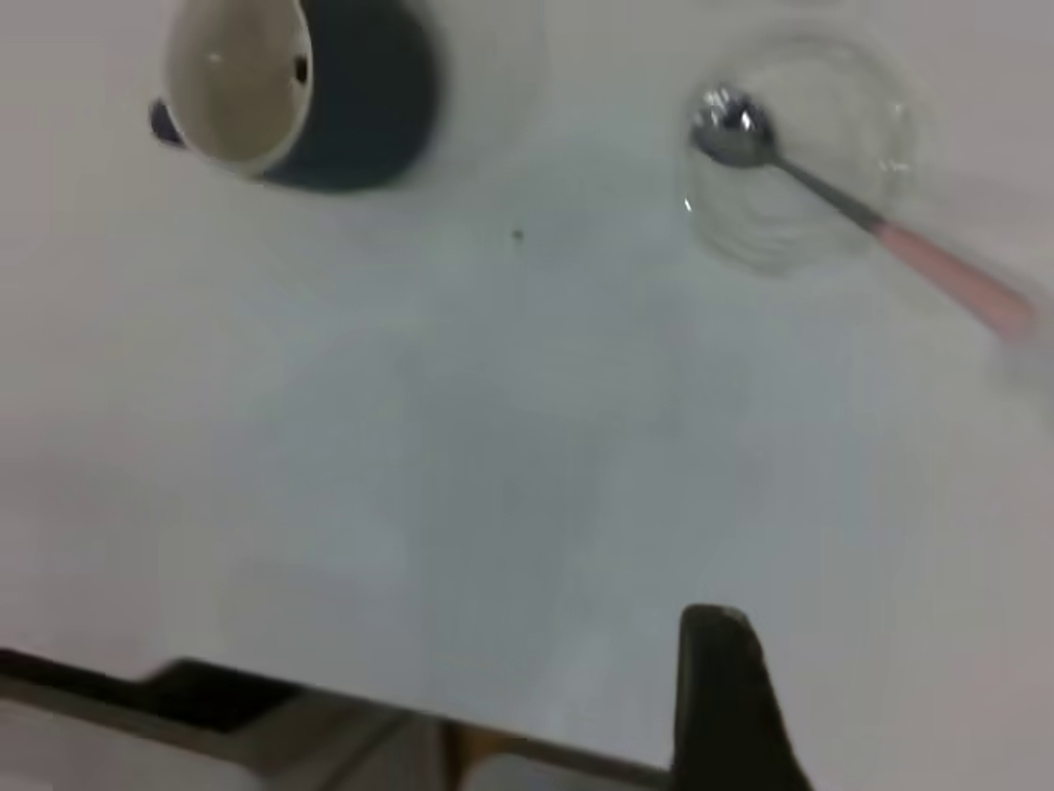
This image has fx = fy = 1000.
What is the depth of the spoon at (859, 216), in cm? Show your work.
Real size ~ 15.2 cm
Opposite edges: (700, 105), (1026, 334)
Size in pixels = sqrt((1026 - 700)**2 + (334 - 105)**2) = 398 px
Distance = focal length * real size / size in pixels = 1000 * 15.2 / 398 = 38.2 cm
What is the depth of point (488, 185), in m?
0.459
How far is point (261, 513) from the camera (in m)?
0.562
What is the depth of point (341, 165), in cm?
41.4
